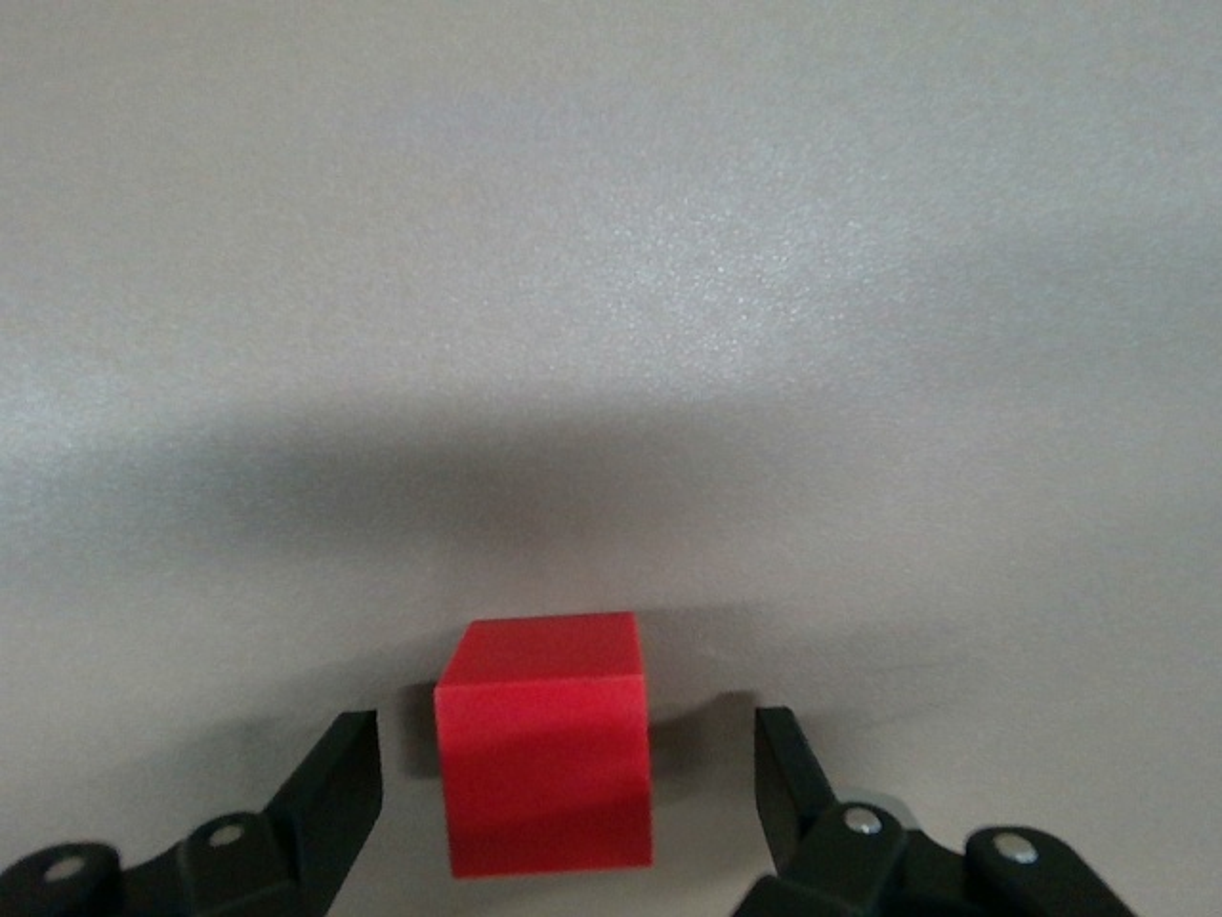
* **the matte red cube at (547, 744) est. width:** 35 millimetres
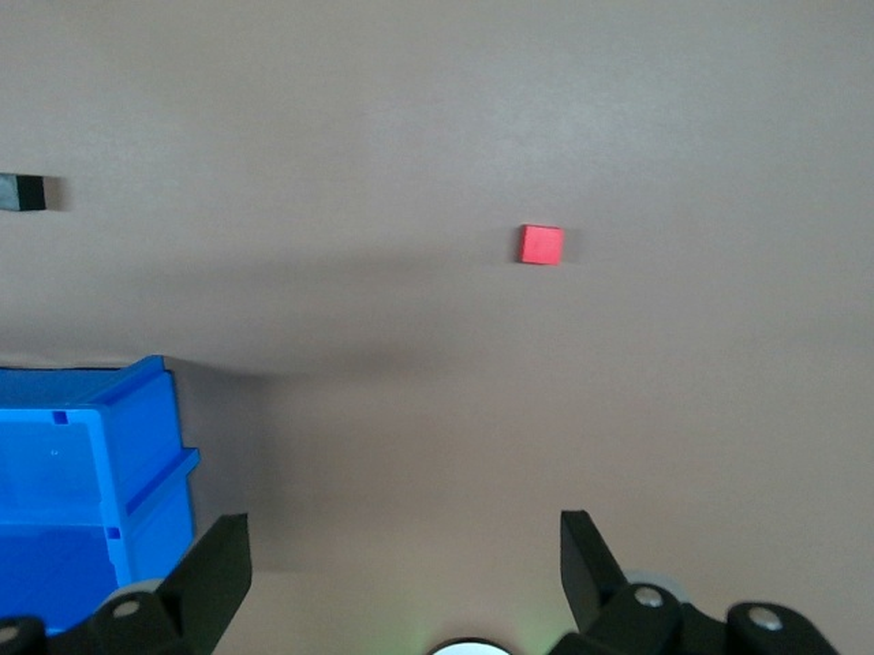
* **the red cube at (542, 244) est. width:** 43 millimetres
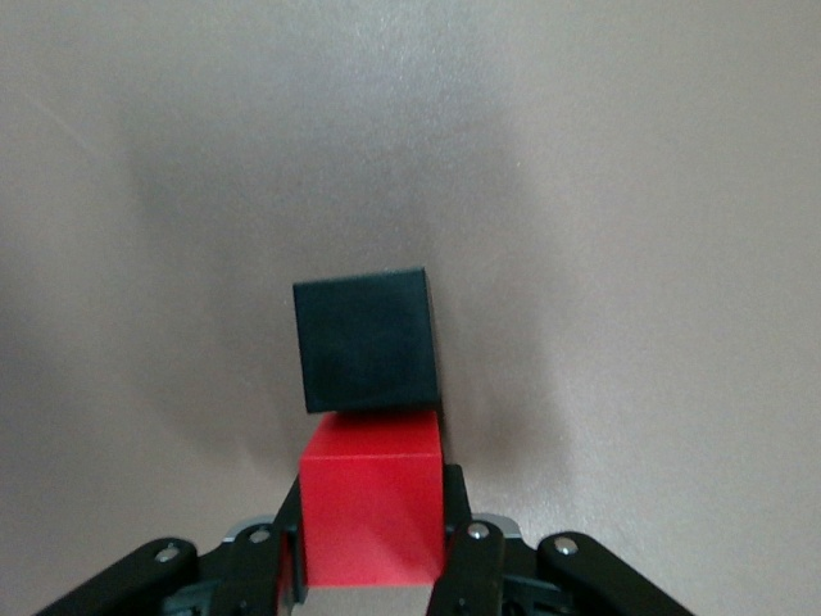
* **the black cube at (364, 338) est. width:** 34 millimetres
